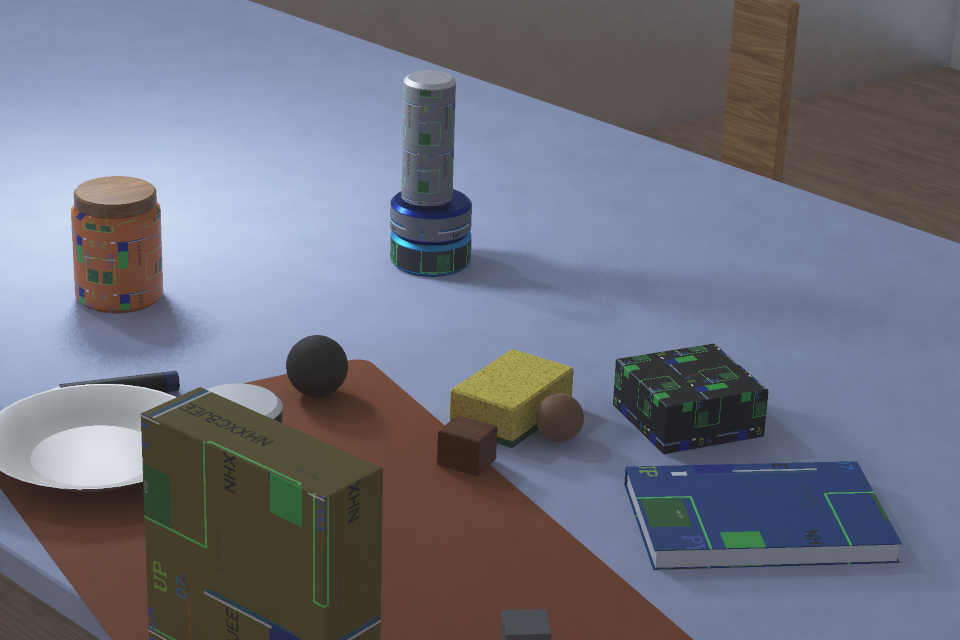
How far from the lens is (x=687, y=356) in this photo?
6.462 feet

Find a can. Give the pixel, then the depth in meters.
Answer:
[431,220], 2.204 meters

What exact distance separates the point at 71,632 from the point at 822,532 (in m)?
1.754

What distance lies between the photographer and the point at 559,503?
5.949 feet

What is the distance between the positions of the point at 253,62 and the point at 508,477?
1.155 metres

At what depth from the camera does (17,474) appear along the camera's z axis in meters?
1.788

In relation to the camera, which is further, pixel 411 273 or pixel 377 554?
pixel 411 273

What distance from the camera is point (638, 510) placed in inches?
70.56

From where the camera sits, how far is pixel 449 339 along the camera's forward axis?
2097 millimetres

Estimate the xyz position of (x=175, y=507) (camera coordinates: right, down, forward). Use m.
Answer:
(-0.214, 0.132, 1.517)

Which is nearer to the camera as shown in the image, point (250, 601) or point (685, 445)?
point (250, 601)

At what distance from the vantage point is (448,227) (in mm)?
2213

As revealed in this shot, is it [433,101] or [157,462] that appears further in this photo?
[433,101]

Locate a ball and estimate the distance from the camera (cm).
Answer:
(317,366), 194.1 cm

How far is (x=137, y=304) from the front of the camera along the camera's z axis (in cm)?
212.3

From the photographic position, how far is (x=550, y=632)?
1.573 m

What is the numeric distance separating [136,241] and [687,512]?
64.5 centimetres

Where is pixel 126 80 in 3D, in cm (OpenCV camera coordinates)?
(-45.4, -30.8, 276.8)

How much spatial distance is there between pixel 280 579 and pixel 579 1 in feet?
12.246
